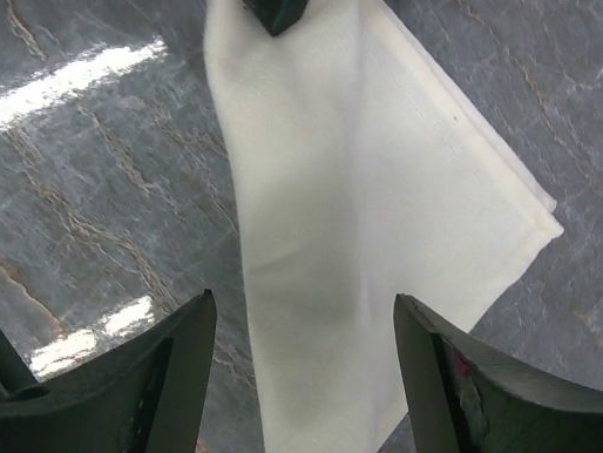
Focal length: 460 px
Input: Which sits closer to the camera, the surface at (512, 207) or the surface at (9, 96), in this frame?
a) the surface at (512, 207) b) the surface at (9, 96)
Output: b)
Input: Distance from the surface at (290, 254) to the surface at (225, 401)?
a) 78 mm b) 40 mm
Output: a)
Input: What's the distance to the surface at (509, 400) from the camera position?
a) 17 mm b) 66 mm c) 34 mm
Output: b)
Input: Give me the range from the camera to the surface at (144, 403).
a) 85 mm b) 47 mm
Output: a)
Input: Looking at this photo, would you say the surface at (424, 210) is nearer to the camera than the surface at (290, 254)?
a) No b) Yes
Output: a)
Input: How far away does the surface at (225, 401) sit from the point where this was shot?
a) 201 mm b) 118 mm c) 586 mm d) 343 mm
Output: a)
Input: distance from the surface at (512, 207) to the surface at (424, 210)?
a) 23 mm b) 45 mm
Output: b)
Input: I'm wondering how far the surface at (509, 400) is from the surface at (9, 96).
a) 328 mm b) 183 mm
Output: b)
